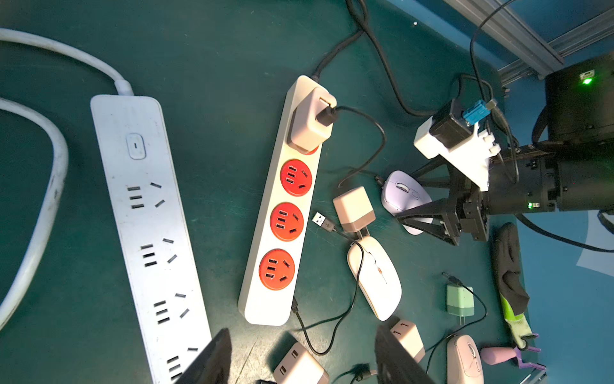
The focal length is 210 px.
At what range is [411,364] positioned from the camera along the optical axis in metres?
0.069

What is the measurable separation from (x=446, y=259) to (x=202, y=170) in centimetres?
41.3

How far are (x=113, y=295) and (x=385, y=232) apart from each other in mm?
312

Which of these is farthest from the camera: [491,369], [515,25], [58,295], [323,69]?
[491,369]

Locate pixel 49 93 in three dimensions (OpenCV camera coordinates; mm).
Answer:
(-193, -82, 163)

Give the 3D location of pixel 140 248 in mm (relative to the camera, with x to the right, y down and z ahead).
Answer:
(-121, 28, 159)

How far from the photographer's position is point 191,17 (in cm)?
21.4

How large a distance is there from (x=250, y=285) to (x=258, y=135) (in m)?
0.147

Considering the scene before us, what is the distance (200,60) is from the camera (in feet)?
0.706

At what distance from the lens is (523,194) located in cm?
21.9

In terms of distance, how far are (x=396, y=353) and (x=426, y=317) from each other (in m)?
0.339

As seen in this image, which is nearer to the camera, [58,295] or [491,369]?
[58,295]

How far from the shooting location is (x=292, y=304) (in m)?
0.232

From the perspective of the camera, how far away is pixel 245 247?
8.74 inches

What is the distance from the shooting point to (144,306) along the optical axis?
0.517 ft

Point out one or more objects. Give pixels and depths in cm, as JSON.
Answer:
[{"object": "beige power strip", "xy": [266, 309], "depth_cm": 20.0}, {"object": "pink charger", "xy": [310, 124], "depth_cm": 18.3}, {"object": "white power strip", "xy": [146, 215], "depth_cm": 16.3}]

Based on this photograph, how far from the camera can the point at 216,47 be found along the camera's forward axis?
224 mm

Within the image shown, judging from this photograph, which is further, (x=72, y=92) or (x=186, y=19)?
(x=186, y=19)
